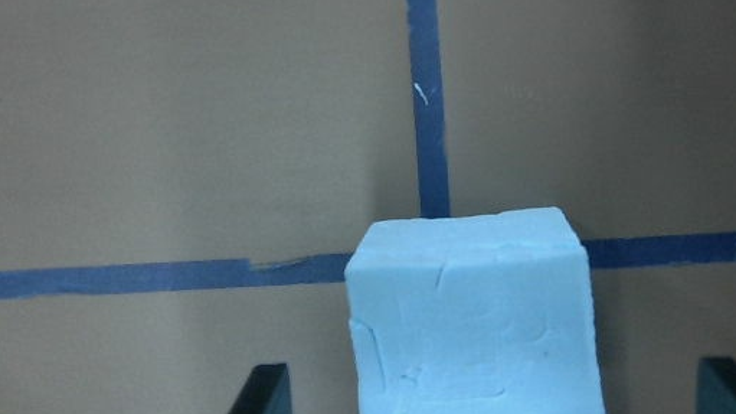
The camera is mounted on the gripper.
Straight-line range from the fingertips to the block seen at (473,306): 1.6 cm.
